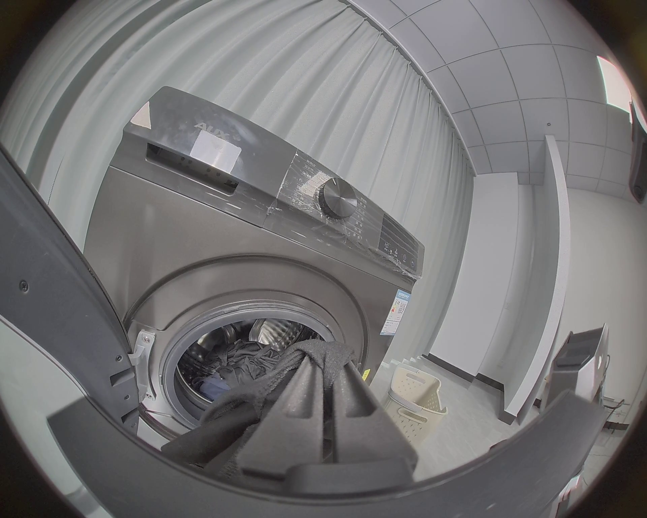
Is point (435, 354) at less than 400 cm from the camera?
yes
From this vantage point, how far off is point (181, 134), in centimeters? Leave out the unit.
13.6
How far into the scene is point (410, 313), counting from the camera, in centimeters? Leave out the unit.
152.4
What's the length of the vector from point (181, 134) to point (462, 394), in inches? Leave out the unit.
93.6
